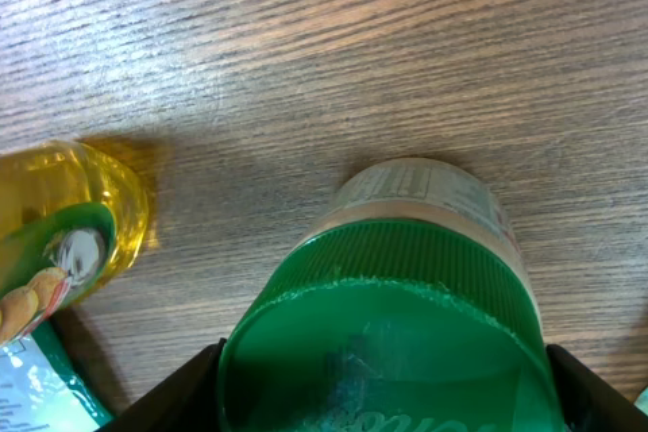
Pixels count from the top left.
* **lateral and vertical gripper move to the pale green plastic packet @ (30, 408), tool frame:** 157 millimeters to the left, 89 millimeters down
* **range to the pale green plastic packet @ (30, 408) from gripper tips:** 191 millimeters
